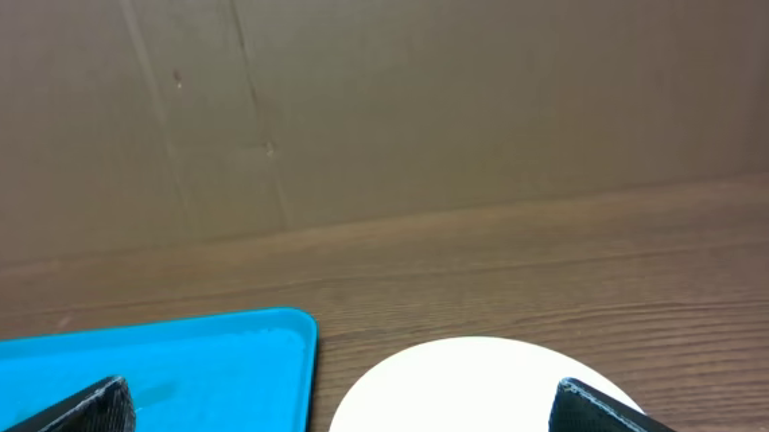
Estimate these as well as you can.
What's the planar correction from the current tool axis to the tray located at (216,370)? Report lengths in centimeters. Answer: left by 11.1 cm; down by 19.4 cm
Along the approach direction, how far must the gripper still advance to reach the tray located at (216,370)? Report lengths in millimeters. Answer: about 230 mm
